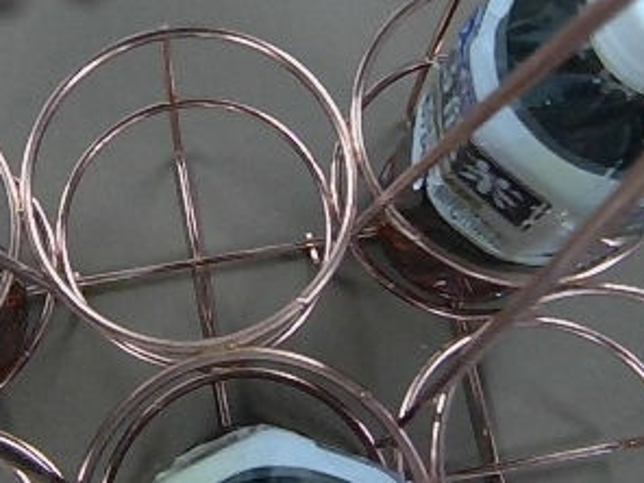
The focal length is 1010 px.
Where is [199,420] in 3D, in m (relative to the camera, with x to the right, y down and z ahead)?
(-0.043, 0.062, 0.354)

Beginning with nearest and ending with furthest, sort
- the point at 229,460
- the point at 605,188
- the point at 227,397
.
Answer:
the point at 229,460 < the point at 605,188 < the point at 227,397

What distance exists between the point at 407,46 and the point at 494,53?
7.50 inches

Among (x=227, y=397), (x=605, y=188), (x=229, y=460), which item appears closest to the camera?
(x=229, y=460)

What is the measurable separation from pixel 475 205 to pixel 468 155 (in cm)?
2.3

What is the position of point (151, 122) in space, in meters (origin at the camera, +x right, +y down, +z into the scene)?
(-0.065, -0.045, 0.378)

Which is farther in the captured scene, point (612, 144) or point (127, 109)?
point (127, 109)

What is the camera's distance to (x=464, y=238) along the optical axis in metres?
0.278

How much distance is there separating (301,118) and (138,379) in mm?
114

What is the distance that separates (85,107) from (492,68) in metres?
0.210

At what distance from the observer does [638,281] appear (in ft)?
1.255

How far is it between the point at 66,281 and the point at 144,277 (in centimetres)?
6.1

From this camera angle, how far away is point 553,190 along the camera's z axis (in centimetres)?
21.3

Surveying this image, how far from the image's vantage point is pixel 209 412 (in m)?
0.355

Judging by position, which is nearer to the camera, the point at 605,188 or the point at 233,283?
the point at 605,188

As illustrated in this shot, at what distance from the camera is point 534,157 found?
0.209m

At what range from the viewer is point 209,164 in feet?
1.234

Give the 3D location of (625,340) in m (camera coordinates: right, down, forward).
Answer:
(0.107, 0.035, 0.377)

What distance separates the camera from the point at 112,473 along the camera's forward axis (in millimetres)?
294

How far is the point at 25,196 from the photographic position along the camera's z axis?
256 mm

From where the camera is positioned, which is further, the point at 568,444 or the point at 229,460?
the point at 568,444

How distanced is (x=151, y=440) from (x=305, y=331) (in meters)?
0.066

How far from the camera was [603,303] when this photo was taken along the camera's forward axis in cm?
38.0
